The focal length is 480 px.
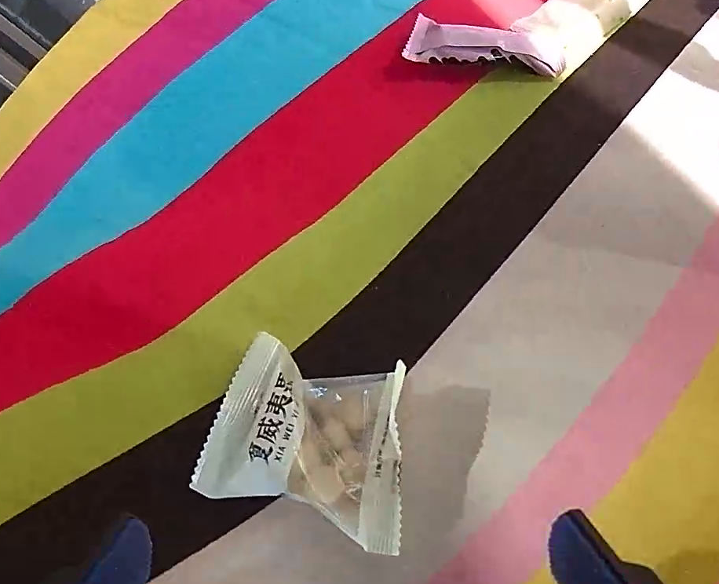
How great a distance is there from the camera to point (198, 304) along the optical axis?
20.6cm

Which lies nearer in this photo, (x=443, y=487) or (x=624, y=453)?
(x=624, y=453)

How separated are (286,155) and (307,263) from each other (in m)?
0.07

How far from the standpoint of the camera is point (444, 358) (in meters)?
0.17

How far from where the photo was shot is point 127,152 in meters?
0.24

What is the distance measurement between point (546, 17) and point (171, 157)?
0.23 m

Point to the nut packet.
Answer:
[305,443]

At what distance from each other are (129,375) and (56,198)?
0.13m

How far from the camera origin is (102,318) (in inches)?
7.60

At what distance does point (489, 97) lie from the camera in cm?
23.5

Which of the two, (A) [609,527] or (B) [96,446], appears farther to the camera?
(B) [96,446]

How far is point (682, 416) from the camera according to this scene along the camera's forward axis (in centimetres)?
11.8

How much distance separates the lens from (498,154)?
214 mm

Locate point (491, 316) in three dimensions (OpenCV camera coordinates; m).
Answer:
(0.048, 0.008, 0.171)

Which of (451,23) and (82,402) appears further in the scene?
(451,23)

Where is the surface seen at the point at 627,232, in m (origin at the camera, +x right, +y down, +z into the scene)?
(0.099, -0.026, 0.160)

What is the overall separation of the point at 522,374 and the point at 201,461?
0.11 m

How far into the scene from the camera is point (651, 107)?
0.18 m
